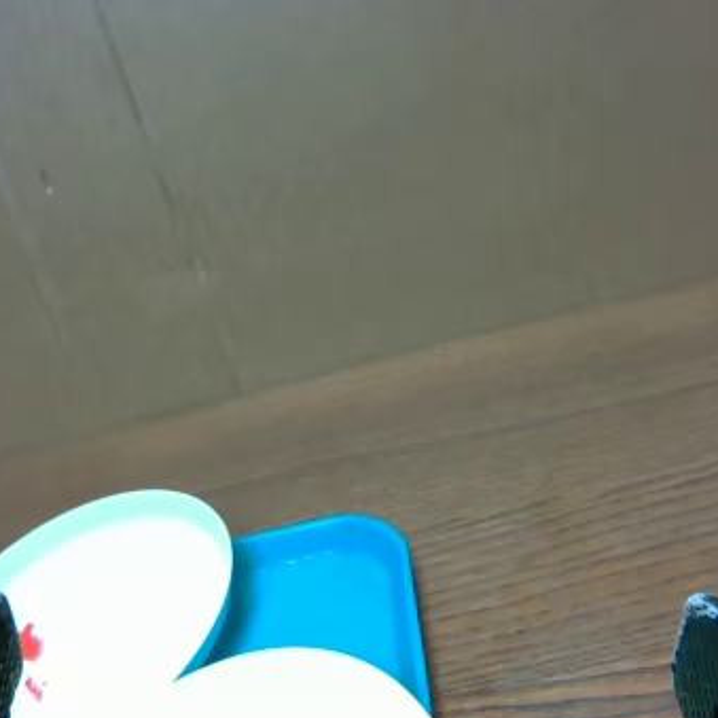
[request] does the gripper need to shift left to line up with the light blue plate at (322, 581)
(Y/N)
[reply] Y
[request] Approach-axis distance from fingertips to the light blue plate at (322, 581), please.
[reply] about 22.9 centimeters
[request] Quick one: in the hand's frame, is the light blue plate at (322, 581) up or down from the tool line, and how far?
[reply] down 19.0 centimeters
